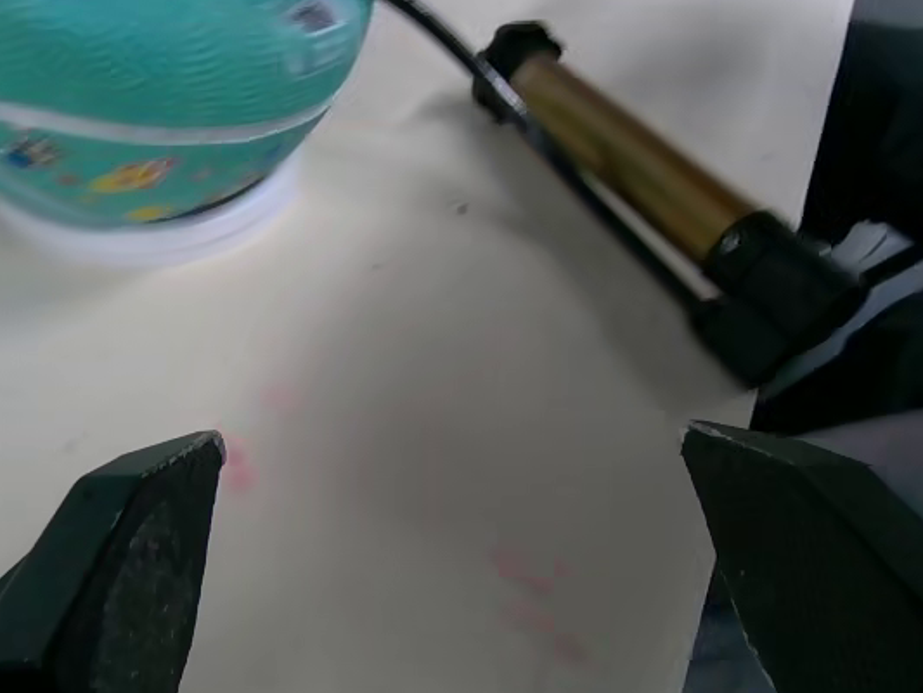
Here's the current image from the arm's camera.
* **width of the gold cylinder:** 1.0 inches
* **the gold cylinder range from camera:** 9.2 inches
